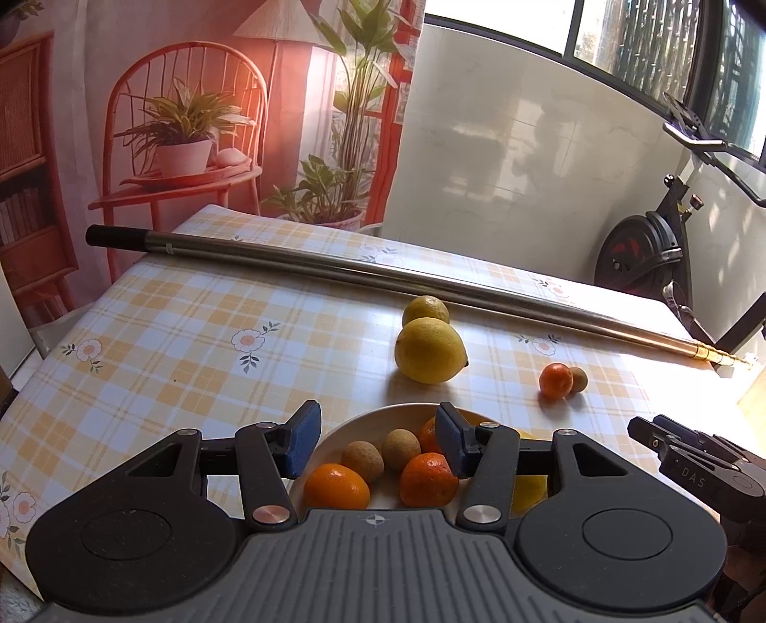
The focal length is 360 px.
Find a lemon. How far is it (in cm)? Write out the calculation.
Position in the image: (429, 351)
Edges: (413, 320), (443, 381)
Size in the image = √((443 − 413)² + (381 − 320)²) = 68 px
True size ≈ 5.7 cm
Distance from the camera = focal length × true size / size in the image = 360 × 5.7 / 68 = 30.2 cm
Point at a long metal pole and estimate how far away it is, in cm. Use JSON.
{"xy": [251, 254], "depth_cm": 40.1}
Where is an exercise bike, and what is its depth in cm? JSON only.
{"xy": [645, 254], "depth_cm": 103.6}
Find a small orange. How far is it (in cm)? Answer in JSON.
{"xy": [333, 485], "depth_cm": 19.0}
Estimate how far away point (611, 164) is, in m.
1.191
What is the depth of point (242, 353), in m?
0.305
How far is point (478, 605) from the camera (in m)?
0.038
